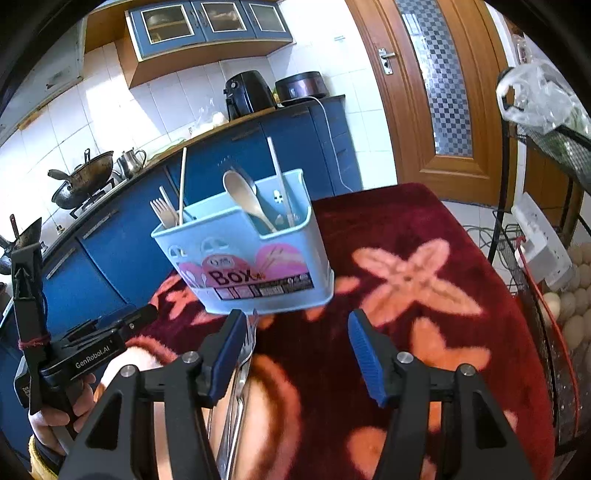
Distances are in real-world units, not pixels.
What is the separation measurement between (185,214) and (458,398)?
1.064ft

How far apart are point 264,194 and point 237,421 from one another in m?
0.234

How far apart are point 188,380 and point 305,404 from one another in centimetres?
13.4

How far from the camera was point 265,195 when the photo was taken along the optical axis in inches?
9.71

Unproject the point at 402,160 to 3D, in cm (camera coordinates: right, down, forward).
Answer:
(70.5, -63.5, 128.8)

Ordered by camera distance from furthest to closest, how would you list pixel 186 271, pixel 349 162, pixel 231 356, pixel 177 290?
pixel 349 162 → pixel 177 290 → pixel 186 271 → pixel 231 356

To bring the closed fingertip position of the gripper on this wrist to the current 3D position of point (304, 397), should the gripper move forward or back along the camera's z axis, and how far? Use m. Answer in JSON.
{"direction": "forward", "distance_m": 0.038}

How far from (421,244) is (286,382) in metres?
0.241

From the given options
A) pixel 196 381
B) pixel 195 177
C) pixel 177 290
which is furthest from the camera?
pixel 195 177

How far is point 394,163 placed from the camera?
1.343 metres

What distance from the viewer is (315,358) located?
198 millimetres

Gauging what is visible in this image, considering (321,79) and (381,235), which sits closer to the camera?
(381,235)

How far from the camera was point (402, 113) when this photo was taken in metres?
1.071

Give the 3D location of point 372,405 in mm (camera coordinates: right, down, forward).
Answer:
(60, 117, 142)

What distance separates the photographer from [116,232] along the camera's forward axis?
549 mm

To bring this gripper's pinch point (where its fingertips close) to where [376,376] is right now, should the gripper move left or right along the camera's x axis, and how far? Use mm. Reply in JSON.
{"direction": "right", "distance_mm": 29}

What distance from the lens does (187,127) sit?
1057 millimetres

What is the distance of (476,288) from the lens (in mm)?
191

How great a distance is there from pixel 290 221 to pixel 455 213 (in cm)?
137.4

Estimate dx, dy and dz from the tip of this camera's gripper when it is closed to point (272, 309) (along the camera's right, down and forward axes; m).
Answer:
(-0.031, 0.029, 0.141)

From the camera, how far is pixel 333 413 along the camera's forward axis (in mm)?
148

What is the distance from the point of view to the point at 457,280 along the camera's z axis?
0.211 meters

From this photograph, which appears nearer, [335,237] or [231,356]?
[231,356]

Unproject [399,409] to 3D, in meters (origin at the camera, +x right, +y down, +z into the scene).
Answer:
(0.032, 0.047, 0.052)

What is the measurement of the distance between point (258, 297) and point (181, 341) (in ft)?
0.429

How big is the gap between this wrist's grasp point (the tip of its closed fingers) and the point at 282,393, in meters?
0.099

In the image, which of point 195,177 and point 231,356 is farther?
point 195,177
